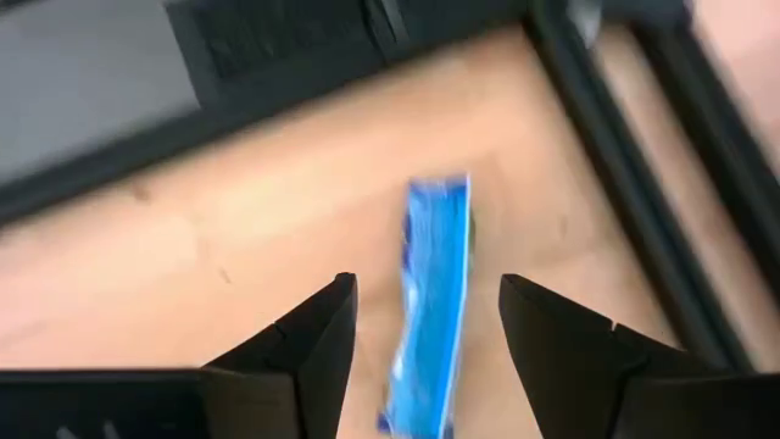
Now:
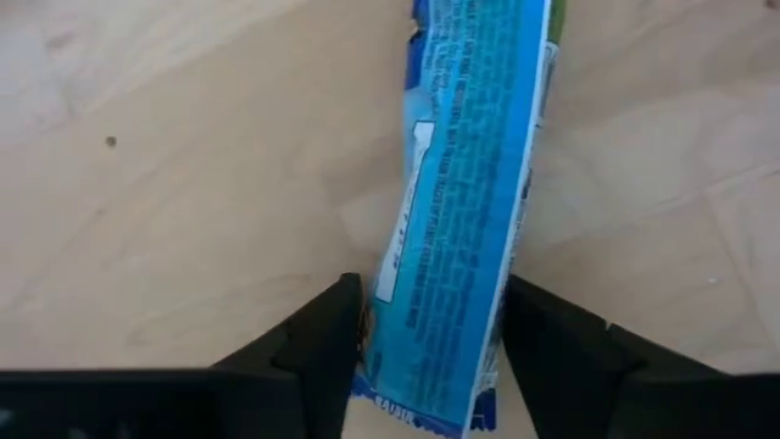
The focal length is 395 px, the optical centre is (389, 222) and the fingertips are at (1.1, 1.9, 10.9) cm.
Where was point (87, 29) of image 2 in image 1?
[213, 214]
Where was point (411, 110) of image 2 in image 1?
[406, 281]
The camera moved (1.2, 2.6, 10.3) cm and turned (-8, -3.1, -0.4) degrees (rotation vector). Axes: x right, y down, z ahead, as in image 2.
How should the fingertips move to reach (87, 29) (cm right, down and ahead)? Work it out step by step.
In image 1: (213, 214)
Lens distortion: small
With the camera's turn undone = (213, 214) rotated by (8, 3.1, 0.4) degrees = (236, 158)
Shift in x = 236 − 87 = 149 px
Pixels from centre = 236 − 389 = -153 px
Depth = (focal length × move right − pixels from centre × move ahead) ÷ shift = (395 × 1.2 − (-153) × 10.3) ÷ 149 = (474 − (-1575.9)) ÷ 149 = 2049.9 ÷ 149 = 13.8 cm
Right of the camera ≈ -10.7 cm
Down from the camera ≈ -6.8 cm
Offset = (right, down, depth) − fingertips = (-10.7, -6.8, 13.8) − (1.1, 1.9, 10.9) = (-11.8, -8.7, 2.9) cm
Between the fingers? no
